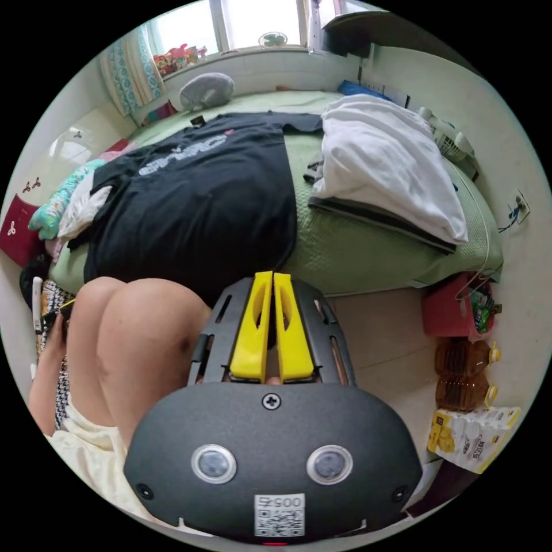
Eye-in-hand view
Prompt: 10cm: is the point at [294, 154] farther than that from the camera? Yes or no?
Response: yes

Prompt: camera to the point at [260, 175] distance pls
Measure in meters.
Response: around 0.211m

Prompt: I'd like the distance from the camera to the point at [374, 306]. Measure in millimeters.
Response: around 583mm

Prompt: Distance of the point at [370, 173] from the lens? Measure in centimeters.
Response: around 13.5cm

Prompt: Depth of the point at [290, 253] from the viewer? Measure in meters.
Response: around 0.202m

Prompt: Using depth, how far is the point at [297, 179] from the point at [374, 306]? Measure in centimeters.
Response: around 58.1cm

